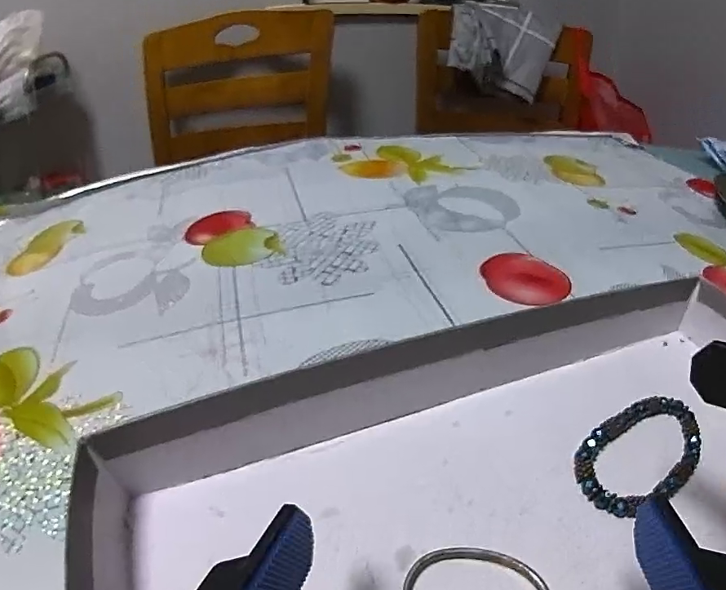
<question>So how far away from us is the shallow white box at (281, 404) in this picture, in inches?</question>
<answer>6.9 in</answer>
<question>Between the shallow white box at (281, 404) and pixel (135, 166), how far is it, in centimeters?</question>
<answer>119.9 cm</answer>
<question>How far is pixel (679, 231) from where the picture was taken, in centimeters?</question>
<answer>36.2 cm</answer>
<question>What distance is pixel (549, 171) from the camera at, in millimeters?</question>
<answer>456 mm</answer>
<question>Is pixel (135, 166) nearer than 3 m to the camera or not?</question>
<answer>yes</answer>
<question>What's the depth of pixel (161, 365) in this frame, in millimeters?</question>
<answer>237 mm</answer>
